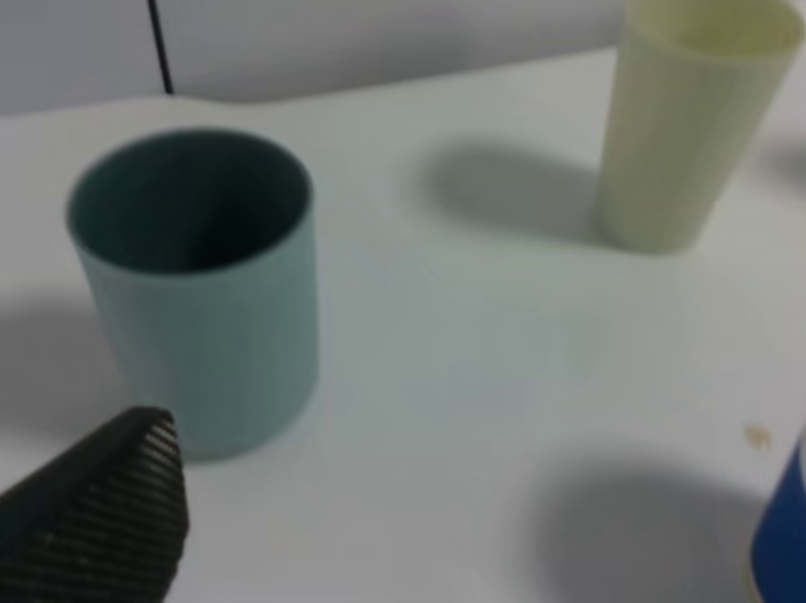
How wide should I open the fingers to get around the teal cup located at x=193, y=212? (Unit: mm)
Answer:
73 mm
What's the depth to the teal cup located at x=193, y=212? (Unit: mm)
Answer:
331 mm
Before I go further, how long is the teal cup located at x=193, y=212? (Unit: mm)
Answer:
117 mm
